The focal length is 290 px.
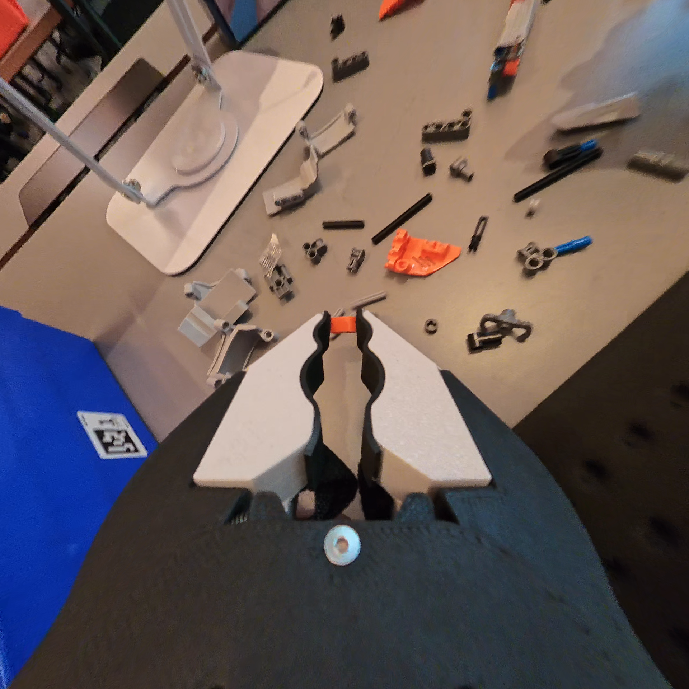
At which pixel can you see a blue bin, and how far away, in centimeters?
(56, 410), 16.5 centimeters

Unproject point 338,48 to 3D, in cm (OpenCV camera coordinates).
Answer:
(-0.5, -26.4, 25.8)

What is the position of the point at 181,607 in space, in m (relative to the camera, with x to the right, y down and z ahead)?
(-0.024, 0.039, 0.043)

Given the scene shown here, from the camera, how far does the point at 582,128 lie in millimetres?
168

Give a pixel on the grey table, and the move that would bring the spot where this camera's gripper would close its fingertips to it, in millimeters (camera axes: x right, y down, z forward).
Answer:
(373, 93), offset (23, -185, 79)

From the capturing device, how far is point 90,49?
1427 millimetres

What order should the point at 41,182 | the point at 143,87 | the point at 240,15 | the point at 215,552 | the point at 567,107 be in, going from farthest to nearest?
the point at 41,182 > the point at 143,87 > the point at 240,15 > the point at 567,107 > the point at 215,552

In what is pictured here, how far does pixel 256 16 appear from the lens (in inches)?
11.85

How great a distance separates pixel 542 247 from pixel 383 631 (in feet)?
0.600

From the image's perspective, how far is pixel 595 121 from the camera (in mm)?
160

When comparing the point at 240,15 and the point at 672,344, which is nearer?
the point at 672,344

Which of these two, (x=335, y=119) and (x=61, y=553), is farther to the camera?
(x=335, y=119)

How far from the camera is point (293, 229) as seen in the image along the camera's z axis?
0.222 m

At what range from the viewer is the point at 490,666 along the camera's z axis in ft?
0.123

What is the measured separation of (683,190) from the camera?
144mm

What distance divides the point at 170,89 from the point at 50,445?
0.406 metres

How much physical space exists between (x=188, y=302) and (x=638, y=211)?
0.295 meters

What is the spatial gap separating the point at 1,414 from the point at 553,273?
283 mm

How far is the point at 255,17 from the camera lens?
0.301 metres

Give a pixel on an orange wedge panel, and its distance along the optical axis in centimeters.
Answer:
(423,253), 17.8 centimeters
